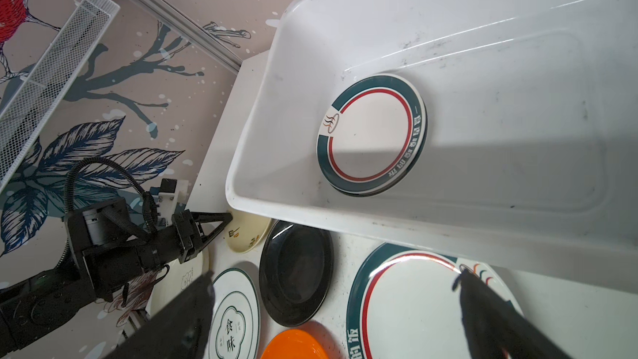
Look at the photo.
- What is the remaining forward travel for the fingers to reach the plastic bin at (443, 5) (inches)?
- 12.2 inches
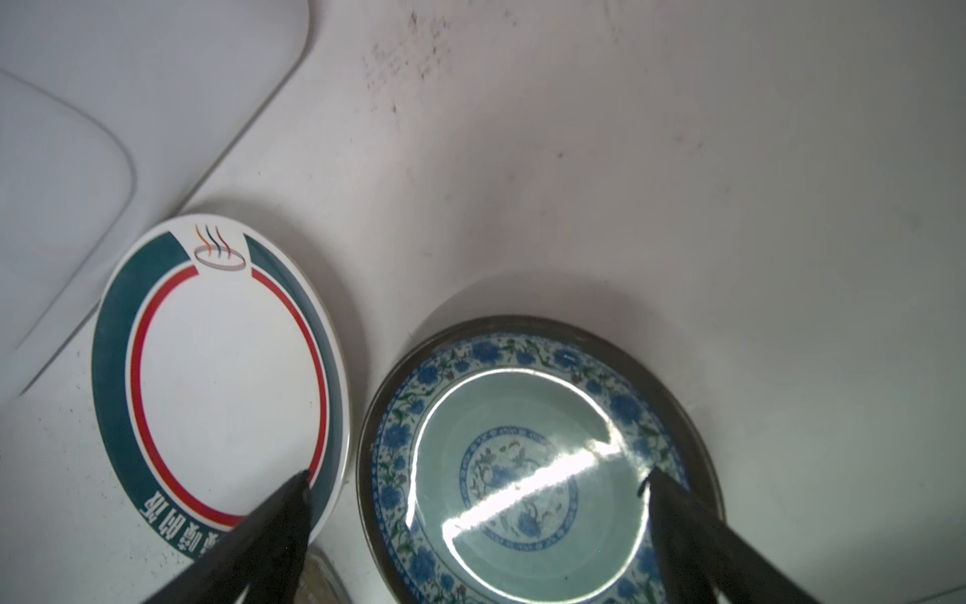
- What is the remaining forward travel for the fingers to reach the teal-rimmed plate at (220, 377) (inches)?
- 3.7 inches
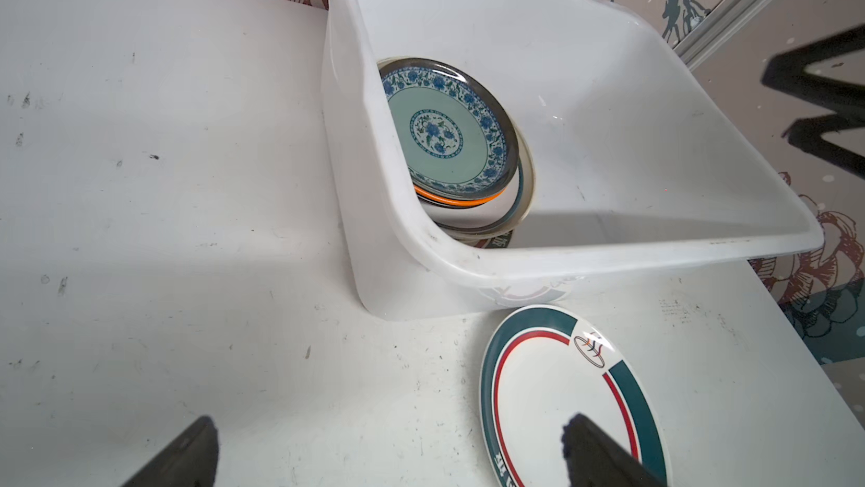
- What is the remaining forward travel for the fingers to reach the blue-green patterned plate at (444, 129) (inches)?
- 10.9 inches
